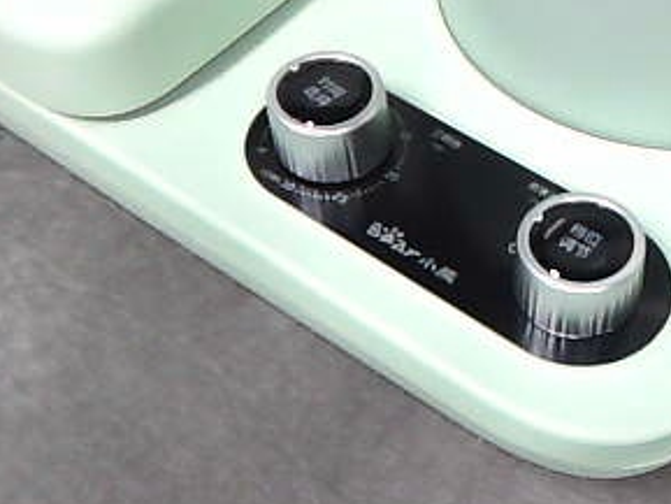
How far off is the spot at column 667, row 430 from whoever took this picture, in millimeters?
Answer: Roughly 246 mm
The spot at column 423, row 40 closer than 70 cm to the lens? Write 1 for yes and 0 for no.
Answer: 1
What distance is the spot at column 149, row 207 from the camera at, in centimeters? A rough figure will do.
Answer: Roughly 32 cm
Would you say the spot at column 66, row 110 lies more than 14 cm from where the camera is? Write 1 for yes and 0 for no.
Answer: 1
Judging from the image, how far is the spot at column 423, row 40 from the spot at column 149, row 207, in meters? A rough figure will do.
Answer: Roughly 0.10 m
